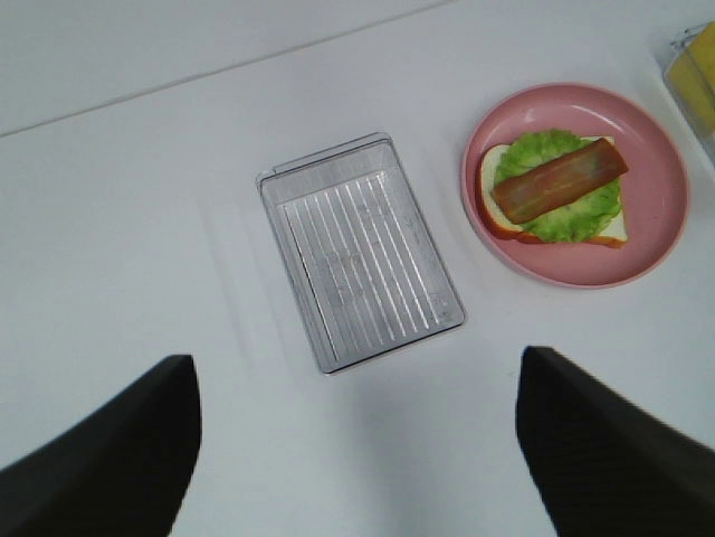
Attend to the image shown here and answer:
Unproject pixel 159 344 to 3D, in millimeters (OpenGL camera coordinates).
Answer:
(-179, -91, -506)

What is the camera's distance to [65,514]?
0.07m

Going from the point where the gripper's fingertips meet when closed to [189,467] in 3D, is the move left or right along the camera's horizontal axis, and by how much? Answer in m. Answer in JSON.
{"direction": "left", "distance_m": 0.034}

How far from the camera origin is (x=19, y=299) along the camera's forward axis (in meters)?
0.52

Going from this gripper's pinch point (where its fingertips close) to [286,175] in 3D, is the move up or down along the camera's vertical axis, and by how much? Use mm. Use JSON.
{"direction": "up", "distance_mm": 95}

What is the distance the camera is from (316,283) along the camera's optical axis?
0.52 m

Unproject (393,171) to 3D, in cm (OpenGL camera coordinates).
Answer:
(3.8, 7.2, -54.7)

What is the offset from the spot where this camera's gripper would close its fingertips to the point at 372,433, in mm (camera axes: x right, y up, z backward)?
(15, -132, -358)

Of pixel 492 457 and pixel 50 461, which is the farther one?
pixel 492 457

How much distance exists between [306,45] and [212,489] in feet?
1.48

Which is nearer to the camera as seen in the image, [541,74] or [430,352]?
[430,352]

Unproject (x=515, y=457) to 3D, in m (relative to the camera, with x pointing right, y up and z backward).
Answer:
(0.136, -0.180, -0.471)

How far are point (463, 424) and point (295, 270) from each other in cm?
20.5

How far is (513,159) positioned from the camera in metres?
0.53

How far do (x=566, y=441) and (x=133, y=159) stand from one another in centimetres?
55.0

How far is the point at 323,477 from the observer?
46.9 cm

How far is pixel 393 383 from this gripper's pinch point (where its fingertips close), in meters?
0.38

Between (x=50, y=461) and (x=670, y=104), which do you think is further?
(x=670, y=104)

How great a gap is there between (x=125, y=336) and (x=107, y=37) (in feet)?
1.09

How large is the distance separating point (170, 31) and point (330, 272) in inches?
12.90

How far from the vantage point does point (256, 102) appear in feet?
1.92

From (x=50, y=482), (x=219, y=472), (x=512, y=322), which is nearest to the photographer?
(x=50, y=482)

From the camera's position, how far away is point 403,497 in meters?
0.46

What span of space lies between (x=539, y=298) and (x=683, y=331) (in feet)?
0.42

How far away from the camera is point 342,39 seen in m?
0.61

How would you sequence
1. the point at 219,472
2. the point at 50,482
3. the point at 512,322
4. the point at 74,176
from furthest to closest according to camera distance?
the point at 74,176 > the point at 512,322 > the point at 219,472 > the point at 50,482

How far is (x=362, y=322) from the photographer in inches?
20.04
